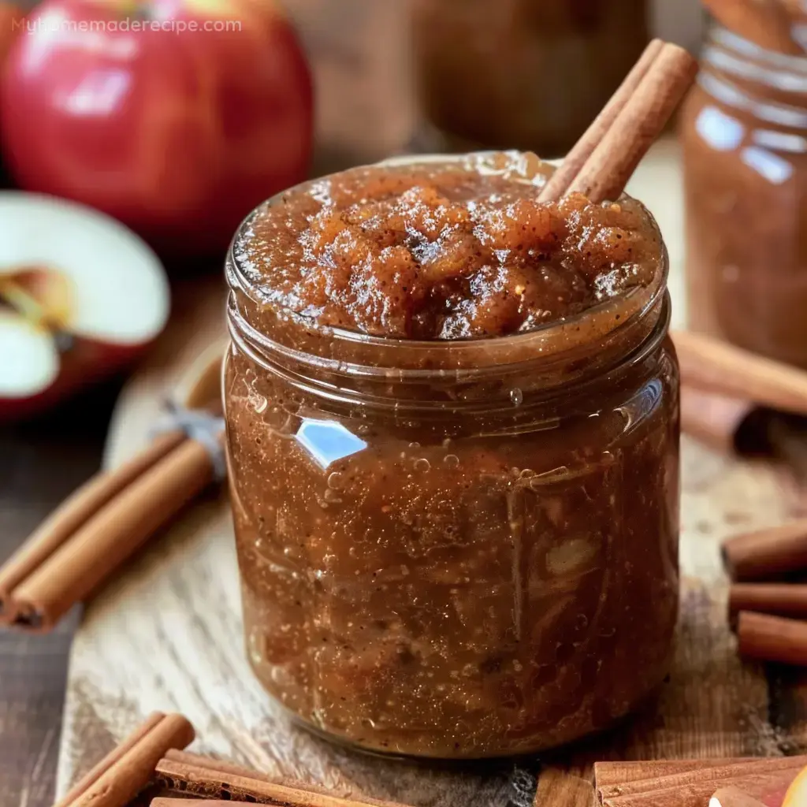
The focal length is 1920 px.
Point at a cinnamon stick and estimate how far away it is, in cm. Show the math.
Position in the image: (111, 537)
Edge pixels: (13, 624), (206, 449)
Size in pixels = √((206 − 13)² + (624 − 449)²) = 261 px
Physical size ≈ 5.2 cm
Depth = focal length × physical size / size in pixels = 1920 × 5.2 / 261 = 38.3 cm
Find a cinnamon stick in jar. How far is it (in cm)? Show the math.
Position in the image: (637, 126)
Edge pixels: (589, 197), (685, 52)
Size in pixels = √((685 − 589)² + (197 − 52)²) = 174 px
Physical size ≈ 3.0 cm
Depth = focal length × physical size / size in pixels = 1920 × 3.0 / 174 = 33.1 cm
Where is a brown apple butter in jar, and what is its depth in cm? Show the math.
Position in the image: (452, 458)
Edge pixels: (429, 162), (477, 753)
Size in pixels = √((477 − 429)² + (753 − 162)²) = 593 px
Physical size ≈ 9.6 cm
Depth = focal length × physical size / size in pixels = 1920 × 9.6 / 593 = 31.1 cm
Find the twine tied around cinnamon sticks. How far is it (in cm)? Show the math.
Position in the image: (195, 431)
Edge pixels: (163, 407), (226, 457)
Size in pixels = √((226 − 163)² + (457 − 407)²) = 80 px
Physical size ≈ 1.7 cm
Depth = focal length × physical size / size in pixels = 1920 × 1.7 / 80 = 40.8 cm
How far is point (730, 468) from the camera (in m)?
0.408
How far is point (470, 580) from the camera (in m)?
0.306
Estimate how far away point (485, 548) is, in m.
0.304
